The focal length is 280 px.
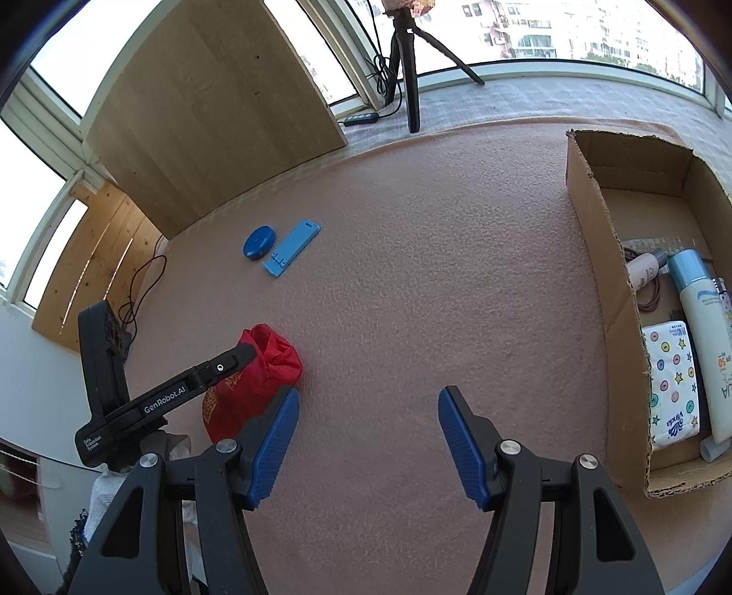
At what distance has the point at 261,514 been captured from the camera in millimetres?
198

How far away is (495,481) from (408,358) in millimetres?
145

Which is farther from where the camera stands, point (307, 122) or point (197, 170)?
point (197, 170)

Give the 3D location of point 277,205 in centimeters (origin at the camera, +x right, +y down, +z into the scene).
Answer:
(-13.4, -16.8, 38.6)

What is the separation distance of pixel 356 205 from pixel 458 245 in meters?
0.14

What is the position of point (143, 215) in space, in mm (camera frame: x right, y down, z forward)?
(-646, -295, 586)

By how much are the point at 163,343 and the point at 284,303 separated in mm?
291

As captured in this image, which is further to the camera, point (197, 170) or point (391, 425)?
point (197, 170)

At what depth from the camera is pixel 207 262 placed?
420mm

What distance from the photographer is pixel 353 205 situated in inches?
12.13

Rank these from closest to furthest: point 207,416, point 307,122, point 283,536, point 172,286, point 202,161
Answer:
point 283,536 → point 207,416 → point 307,122 → point 202,161 → point 172,286

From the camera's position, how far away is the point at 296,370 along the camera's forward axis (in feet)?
0.74

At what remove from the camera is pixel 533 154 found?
231mm

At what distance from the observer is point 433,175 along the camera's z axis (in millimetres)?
275

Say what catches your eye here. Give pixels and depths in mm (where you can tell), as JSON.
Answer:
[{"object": "sunscreen bottle", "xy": [705, 339]}, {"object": "small pink bottle", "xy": [643, 268]}, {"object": "black cable", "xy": [160, 263]}, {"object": "red bag", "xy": [270, 362], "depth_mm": 221}, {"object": "tissue pack", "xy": [670, 380]}, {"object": "cardboard box", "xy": [600, 275], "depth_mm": 147}]

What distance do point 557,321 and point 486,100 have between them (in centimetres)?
36.6

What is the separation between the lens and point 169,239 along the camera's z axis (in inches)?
23.61

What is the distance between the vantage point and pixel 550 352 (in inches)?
6.39
